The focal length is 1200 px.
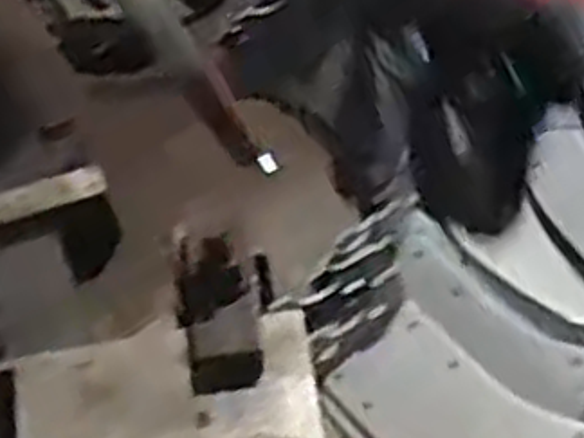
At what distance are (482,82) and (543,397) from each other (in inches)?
11.66

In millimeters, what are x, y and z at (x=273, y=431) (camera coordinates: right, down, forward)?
(-8, 89, 502)

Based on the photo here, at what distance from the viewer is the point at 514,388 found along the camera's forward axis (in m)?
0.581

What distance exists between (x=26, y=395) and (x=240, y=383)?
0.093 meters

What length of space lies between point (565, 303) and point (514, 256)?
0.116 ft

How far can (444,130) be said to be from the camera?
31.9cm

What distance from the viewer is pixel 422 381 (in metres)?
0.582

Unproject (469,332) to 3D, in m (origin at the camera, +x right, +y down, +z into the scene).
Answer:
(0.089, 0.057, 0.599)

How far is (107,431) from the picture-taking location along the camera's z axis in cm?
50.7

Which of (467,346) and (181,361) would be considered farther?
(467,346)

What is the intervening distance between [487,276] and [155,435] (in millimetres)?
195

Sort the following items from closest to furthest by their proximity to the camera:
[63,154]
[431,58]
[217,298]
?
[431,58] → [217,298] → [63,154]

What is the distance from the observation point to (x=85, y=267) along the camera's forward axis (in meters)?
0.628

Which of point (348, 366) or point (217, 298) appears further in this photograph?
point (348, 366)

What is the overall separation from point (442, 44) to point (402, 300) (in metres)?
0.302

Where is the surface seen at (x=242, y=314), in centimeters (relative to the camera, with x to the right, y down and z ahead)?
(-2.1, 4.1, 51.6)

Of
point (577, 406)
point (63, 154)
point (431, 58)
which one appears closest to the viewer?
point (431, 58)

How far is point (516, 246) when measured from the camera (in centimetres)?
60.5

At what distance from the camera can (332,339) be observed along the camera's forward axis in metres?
0.587

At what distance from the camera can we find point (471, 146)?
318 mm

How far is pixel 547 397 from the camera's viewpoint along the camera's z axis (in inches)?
22.59

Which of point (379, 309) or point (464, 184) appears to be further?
point (379, 309)

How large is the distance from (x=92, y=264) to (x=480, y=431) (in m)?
0.217
